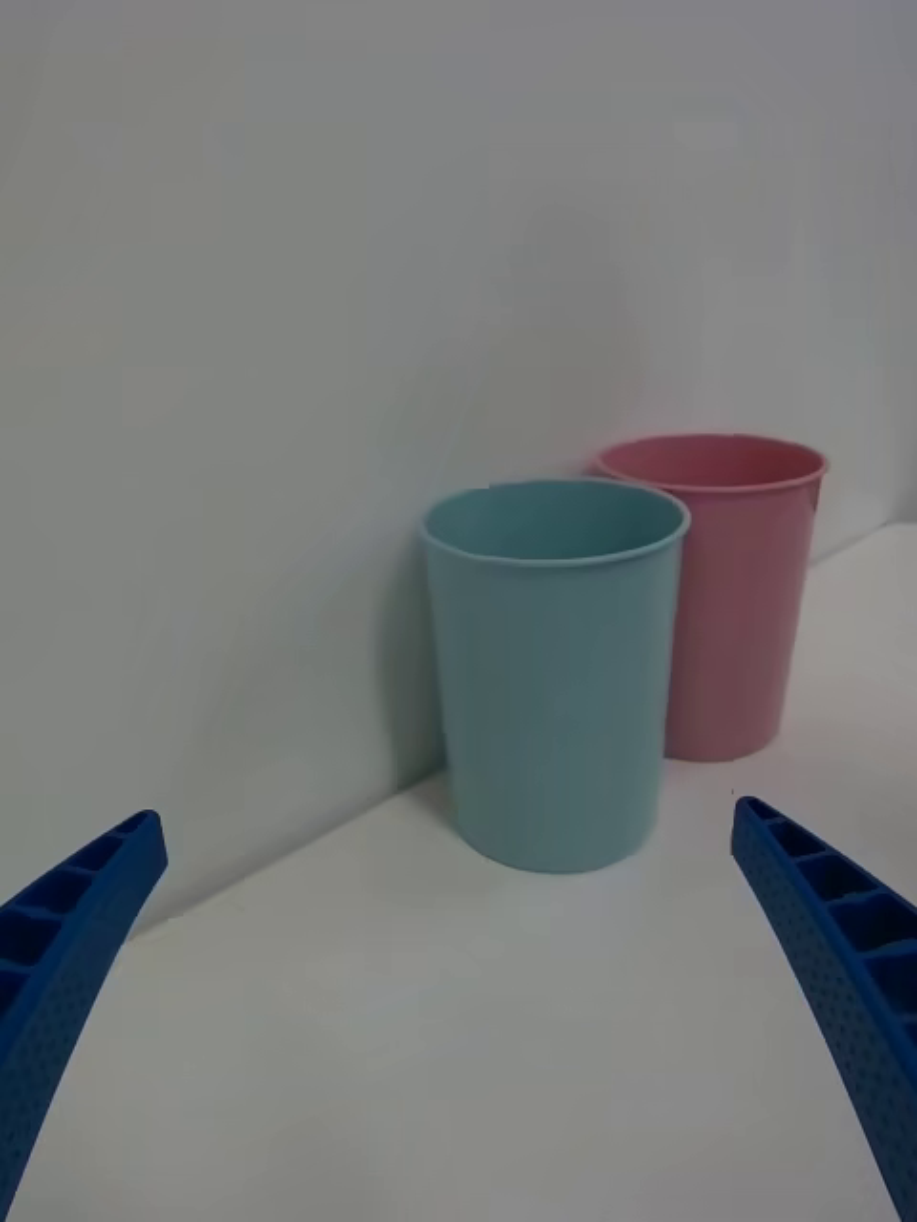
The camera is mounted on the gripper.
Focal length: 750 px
1. Please work out how wide the light blue bin at column 554, row 634 is. (in mm)
Around 143 mm.
2. Length of the light blue bin at column 554, row 634 (longest side)? (in mm)
Around 266 mm.
3. Camera distance of the light blue bin at column 554, row 634? (in mm)
Around 414 mm.
